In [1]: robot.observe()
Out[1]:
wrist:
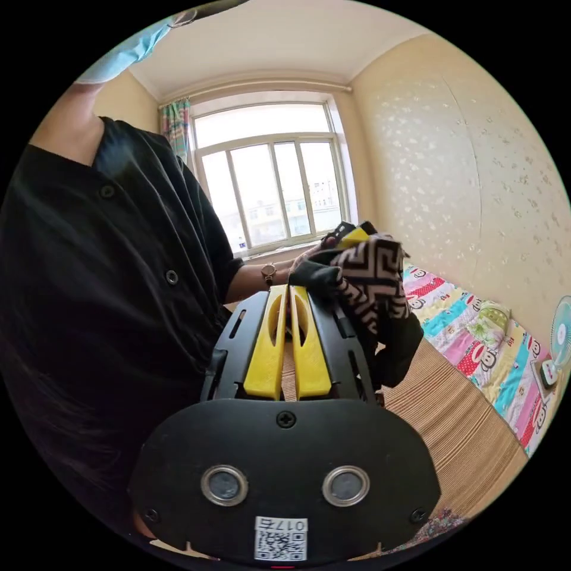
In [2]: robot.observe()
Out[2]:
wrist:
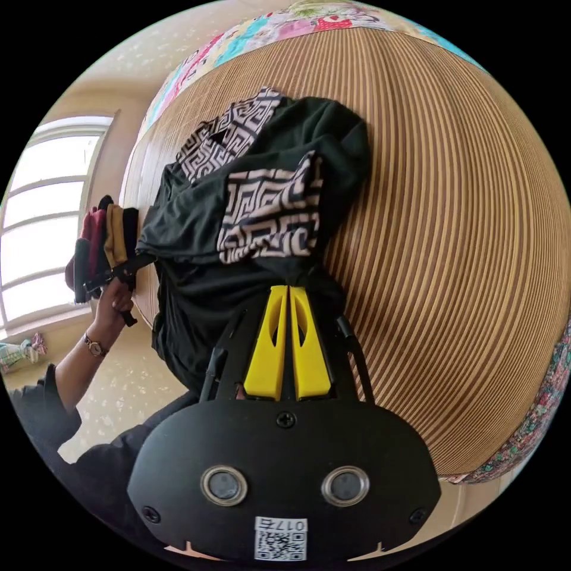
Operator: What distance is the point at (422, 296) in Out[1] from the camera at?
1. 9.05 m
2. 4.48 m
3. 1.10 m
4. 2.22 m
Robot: 3
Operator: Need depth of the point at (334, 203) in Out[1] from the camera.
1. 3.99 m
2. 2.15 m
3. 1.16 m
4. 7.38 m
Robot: 2
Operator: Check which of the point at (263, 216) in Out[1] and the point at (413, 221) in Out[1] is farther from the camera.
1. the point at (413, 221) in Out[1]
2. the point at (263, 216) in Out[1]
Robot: 2
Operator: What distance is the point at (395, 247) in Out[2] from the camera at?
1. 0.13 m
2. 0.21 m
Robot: 1
